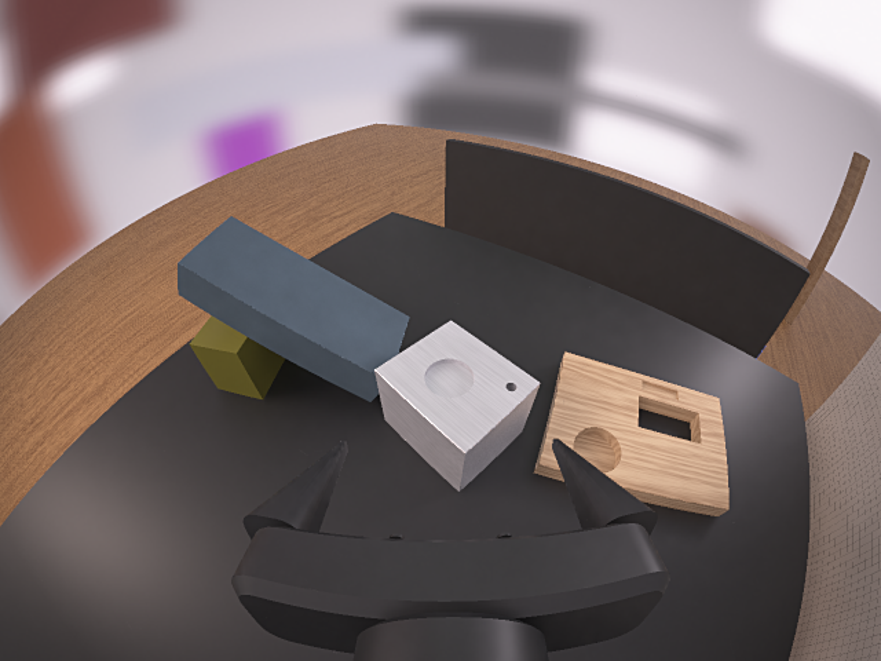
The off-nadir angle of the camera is 46 degrees.
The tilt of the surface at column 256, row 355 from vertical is 0 degrees.
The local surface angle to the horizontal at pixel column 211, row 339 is 0 degrees.
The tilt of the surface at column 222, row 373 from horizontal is 90 degrees.
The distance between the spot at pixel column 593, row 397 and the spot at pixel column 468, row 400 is 6 inches.
